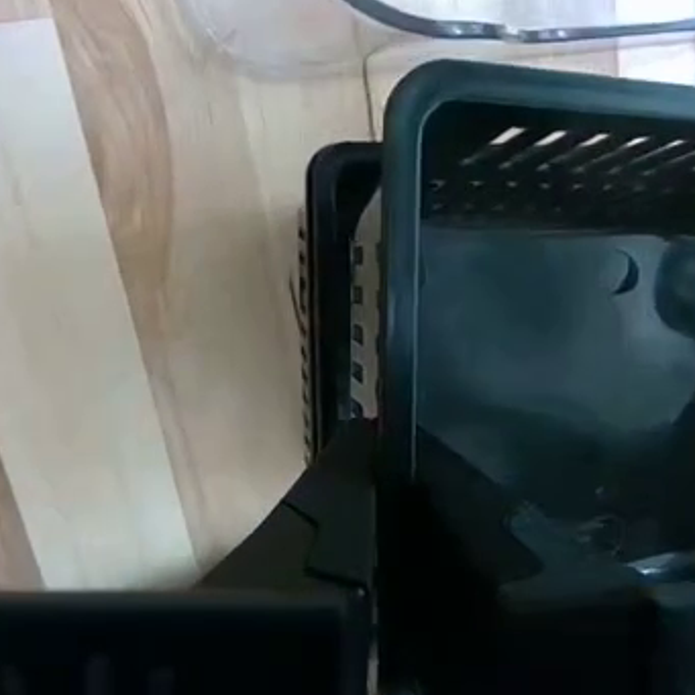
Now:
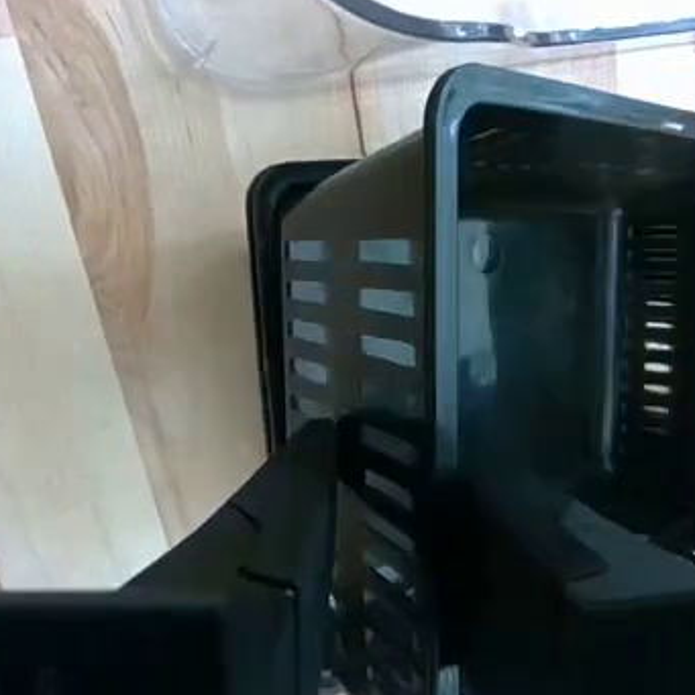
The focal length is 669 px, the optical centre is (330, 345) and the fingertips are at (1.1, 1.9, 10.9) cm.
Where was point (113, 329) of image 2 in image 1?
[134, 293]
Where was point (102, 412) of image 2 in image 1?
[121, 368]
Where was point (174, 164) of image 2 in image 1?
[195, 139]
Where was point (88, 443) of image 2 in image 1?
[108, 397]
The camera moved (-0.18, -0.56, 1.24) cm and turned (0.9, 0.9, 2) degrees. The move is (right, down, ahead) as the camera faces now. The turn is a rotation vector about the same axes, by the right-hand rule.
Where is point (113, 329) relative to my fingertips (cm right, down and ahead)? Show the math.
In image 1: (134, 293)
Lens distortion: small
Without the rotation = (134, 293) rotated by (-0.9, -0.9, -2) degrees = (121, 310)
Disparity in y = 310 - 329 = -19 px
Pixels from centre = 310 - 345 = -35 px
Depth = (focal length * move down - pixels from centre * move ahead) / disparity = (669 * (-0.56) - (-35) * 1.24) / (-19) = (-374.64 - (-43.4)) / (-19) = -331.24 / (-19) = 17.4 cm
Right of the camera = (x - centre x) * depth / focal length = (113 - 330) * 17.4 / 669 = -5.6 cm
Down from the camera = (y - centre y) * depth / focal length = (329 - 345) * 17.4 / 669 = -0.4 cm
Offset = (right, down, depth) - fingertips = (-5.6, -0.4, 17.4) - (1.1, 1.9, 10.9) = (-6.7, -2.3, 6.5) cm
Between the fingers? no
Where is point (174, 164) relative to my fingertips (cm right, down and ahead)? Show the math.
In image 1: (195, 139)
Lens distortion: small
Without the rotation = (195, 139) rotated by (-0.9, -0.9, -2) degrees = (178, 155)
Disparity in y = 155 - 164 = -9 px, too small to triangulate
Depth by eye ≈ 17.1 cm
Right of the camera = (x - centre x) * depth / focal length = (174 - 330) * 17.1 / 669 = -4.0 cm
Down from the camera = (y - centre y) * depth / focal length = (164 - 345) * 17.1 / 669 = -4.6 cm
Offset = (right, down, depth) - fingertips = (-4.0, -4.6, 17.1) - (1.1, 1.9, 10.9) = (-5.1, -6.5, 6.2) cm
Between the fingers? no
